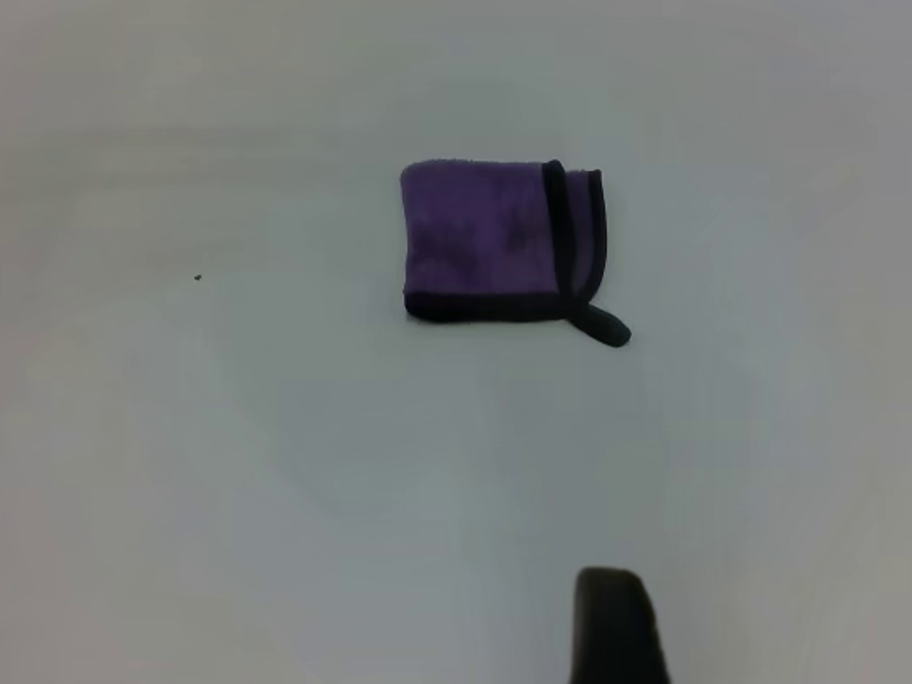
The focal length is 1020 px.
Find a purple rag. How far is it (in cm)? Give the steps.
Location: (498, 240)
Opposite edges: (406, 250), (606, 254)
Span in the image = √((606 - 406)² + (254 - 250)²) = 200 px
Real span ≈ 11.6 cm
Depth = focal length · real span / span in the image = 1020 · 11.6 / 200 = 59.2 cm
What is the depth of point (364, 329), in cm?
57.4
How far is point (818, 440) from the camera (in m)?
0.533
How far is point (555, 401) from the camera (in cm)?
54.6
